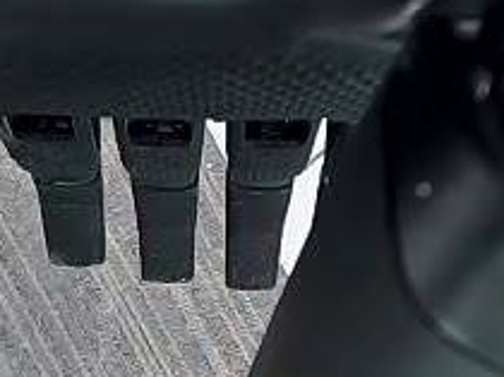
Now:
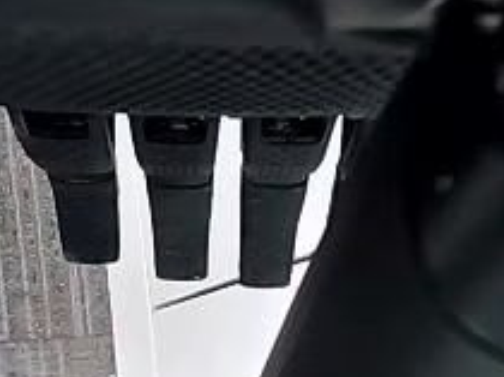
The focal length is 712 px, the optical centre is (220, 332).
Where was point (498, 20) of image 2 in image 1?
on the gripper
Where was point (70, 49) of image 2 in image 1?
on the gripper
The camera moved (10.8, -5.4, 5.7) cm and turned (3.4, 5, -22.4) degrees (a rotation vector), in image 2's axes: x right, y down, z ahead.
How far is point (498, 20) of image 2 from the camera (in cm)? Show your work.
Same point in image 1: it moves with the camera, so can't triangulate
Depth ≈ 4.3 cm
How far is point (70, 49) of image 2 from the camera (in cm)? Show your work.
Same point in image 1: it moves with the camera, so can't triangulate
Depth ≈ 6.6 cm
